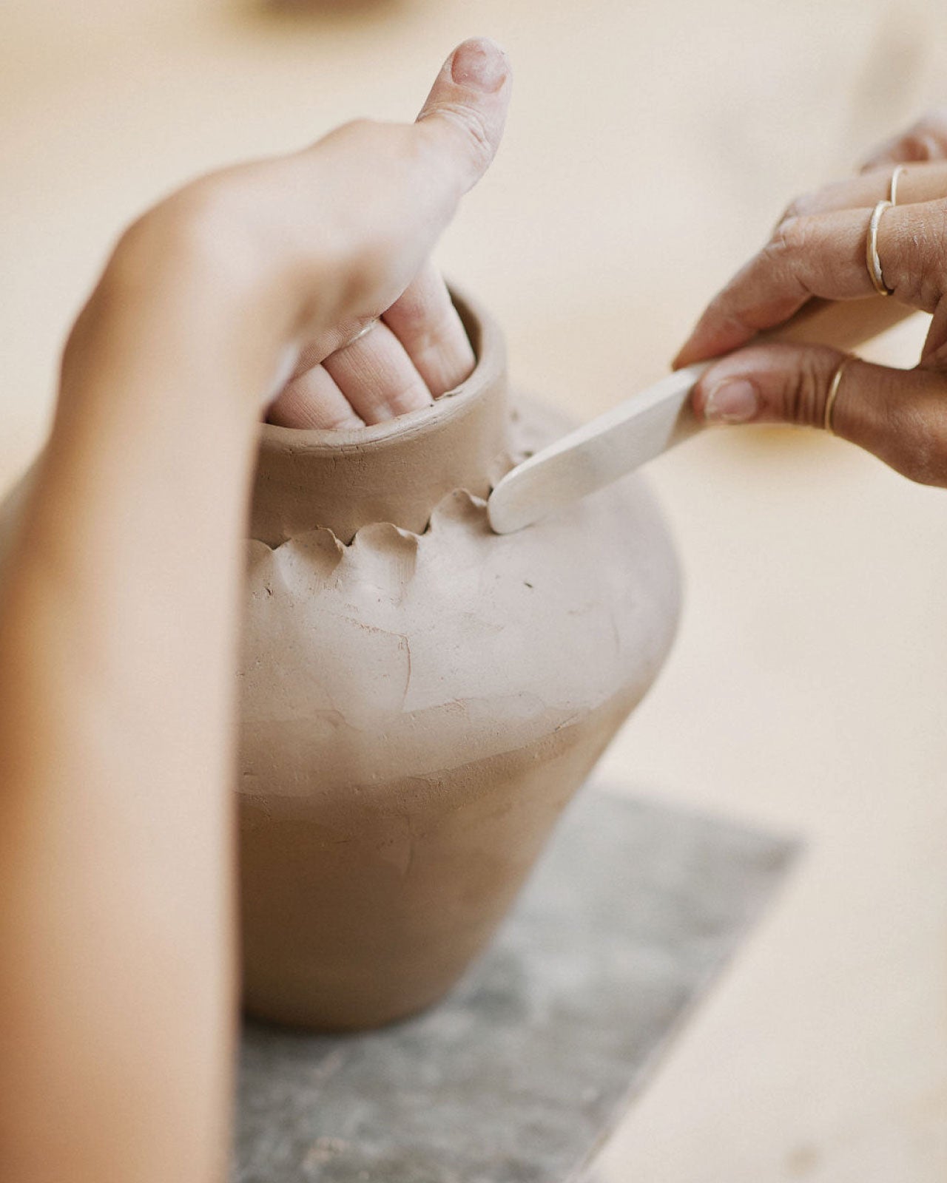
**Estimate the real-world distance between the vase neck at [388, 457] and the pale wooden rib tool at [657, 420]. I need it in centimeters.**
approx 6.5 centimeters

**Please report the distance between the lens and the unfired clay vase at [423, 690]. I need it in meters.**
Roughly 0.396 meters.

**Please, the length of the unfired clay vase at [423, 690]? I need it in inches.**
Roughly 6.3 inches.

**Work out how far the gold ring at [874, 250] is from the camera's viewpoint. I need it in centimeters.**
Depth: 39.3 centimeters.

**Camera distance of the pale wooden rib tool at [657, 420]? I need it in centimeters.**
I'd say 41.7 centimeters.

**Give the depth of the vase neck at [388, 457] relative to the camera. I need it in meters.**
About 0.397 meters.

